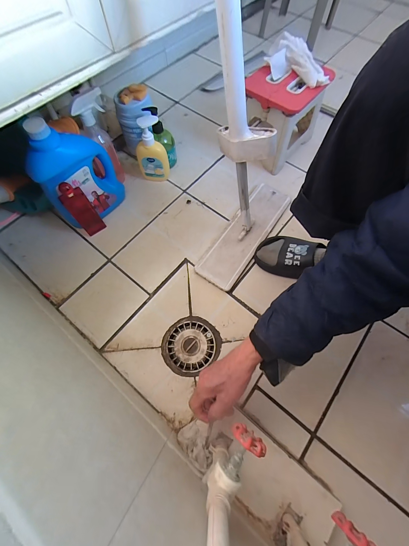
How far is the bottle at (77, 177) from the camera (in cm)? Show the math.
Edge pixels: (22, 123), (104, 226)
True size ≈ 31.5 cm
Size in pixels = √((104 - 22)² + (226 - 123)²) = 132 px
Focal length ≈ 230 px
Distance from the camera = focal length · true size / size in pixels = 230 · 31.5 / 132 = 54.9 cm
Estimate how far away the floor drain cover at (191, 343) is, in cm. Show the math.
Edge pixels: (167, 366), (213, 325)
True size ≈ 14.3 cm
Size in pixels = √((213 - 167)² + (366 - 325)²) = 62 px
Distance from the camera = focal length · true size / size in pixels = 230 · 14.3 / 62 = 53.0 cm
